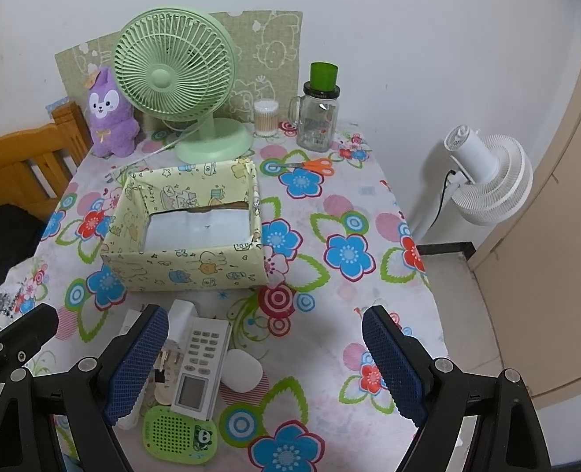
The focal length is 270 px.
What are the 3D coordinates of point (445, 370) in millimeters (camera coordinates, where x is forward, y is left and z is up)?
(69, -51, -42)

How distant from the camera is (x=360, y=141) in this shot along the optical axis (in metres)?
0.602

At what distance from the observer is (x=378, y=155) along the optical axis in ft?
2.493

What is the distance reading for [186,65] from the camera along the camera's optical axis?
31.2 centimetres

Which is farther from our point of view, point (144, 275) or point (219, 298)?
point (219, 298)

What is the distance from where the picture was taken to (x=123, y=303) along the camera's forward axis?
12.86 inches

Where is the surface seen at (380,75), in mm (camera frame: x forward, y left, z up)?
(558, -231, 393)

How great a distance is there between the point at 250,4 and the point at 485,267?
1.473 m

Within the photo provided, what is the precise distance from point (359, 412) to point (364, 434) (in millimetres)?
30

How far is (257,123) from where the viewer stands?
1.868ft

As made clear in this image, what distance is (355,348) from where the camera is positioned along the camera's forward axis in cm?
31.9

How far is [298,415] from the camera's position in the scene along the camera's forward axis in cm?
26.4

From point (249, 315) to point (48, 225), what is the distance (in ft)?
1.530

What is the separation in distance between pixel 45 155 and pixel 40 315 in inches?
30.79

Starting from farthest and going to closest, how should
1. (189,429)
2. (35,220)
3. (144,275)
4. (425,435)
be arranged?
(35,220) → (144,275) → (189,429) → (425,435)

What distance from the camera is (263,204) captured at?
0.457 metres

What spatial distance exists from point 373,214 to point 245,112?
1.300ft

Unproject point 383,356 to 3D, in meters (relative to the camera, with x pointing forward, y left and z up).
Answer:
(0.092, -0.036, -0.045)

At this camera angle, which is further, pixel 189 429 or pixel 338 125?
pixel 338 125

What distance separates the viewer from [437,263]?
4.281ft

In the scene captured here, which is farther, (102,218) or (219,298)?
(102,218)

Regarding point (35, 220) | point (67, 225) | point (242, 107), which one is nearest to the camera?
point (67, 225)

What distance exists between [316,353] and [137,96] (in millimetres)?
476
